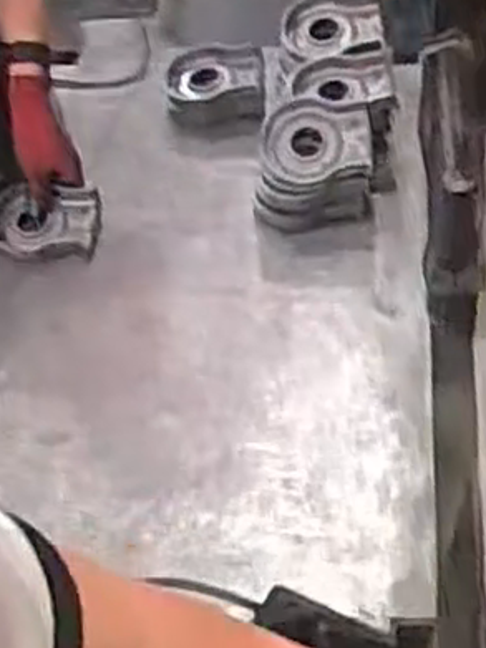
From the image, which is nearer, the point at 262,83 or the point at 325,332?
the point at 325,332

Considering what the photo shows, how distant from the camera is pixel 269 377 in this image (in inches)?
48.34

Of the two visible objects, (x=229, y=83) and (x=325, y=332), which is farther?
(x=229, y=83)

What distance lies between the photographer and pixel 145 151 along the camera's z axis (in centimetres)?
156.5

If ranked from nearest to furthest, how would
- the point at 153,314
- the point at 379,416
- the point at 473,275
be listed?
the point at 473,275 < the point at 379,416 < the point at 153,314

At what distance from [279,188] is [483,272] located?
0.522m

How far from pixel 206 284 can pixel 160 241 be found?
0.079 metres

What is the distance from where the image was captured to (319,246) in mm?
1394

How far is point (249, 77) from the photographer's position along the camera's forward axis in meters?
1.535

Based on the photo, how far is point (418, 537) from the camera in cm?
111.8

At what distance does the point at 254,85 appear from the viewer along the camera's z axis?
1518 mm

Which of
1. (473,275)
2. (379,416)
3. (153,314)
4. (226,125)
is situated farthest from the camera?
(226,125)

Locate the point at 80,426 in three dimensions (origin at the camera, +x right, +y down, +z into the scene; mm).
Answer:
(-180, 114, 1291)

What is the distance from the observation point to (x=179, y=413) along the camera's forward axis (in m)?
1.257

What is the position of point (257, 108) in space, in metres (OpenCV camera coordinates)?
(0.019, -0.266, 1.504)

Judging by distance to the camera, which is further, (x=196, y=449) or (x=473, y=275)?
(x=196, y=449)

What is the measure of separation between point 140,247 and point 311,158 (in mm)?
221

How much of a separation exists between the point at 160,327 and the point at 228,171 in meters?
0.261

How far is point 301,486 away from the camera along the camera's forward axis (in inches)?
45.62

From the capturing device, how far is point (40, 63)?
1385mm

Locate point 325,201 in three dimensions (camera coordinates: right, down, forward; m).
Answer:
(0.097, -0.141, 1.391)

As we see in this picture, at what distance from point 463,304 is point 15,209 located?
0.652 meters

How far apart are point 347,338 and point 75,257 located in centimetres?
35.0
